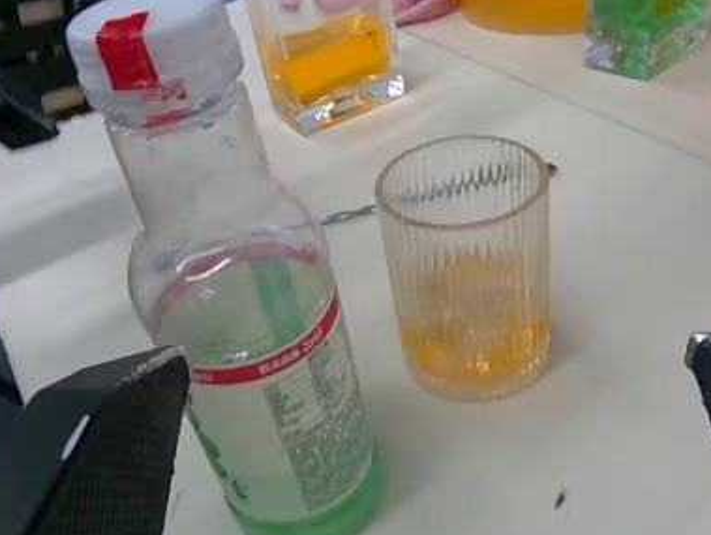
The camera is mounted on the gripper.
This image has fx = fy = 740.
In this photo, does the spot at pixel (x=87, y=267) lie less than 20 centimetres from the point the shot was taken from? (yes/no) No.
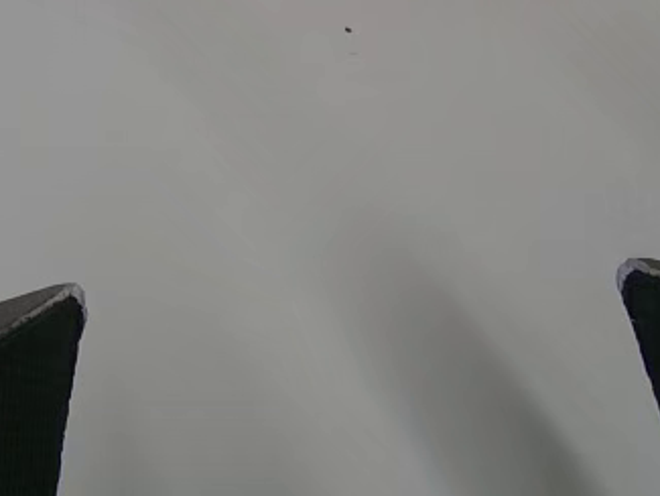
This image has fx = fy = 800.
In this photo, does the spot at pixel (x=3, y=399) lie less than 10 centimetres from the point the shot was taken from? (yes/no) Yes.
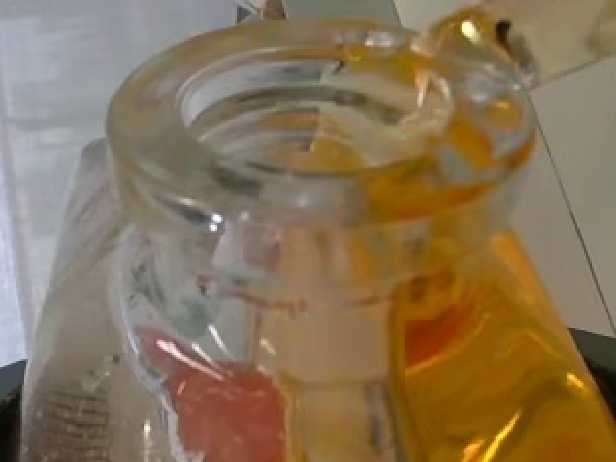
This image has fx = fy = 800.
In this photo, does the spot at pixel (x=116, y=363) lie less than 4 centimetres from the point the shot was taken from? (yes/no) No.
